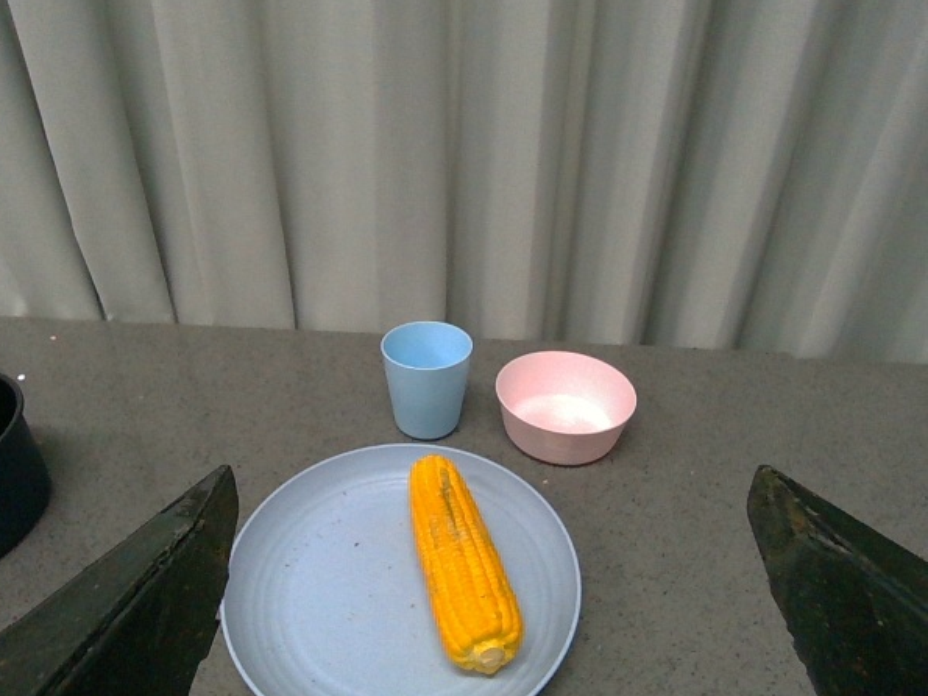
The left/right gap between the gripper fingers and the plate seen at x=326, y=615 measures 7.4 cm to the left.
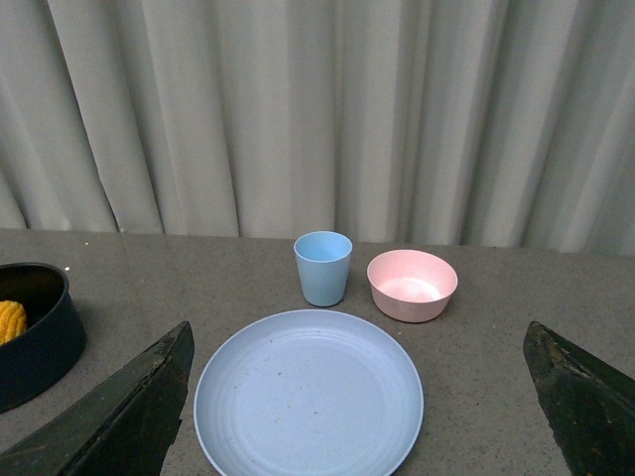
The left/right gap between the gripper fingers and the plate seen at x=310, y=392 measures 1.7 cm to the left.
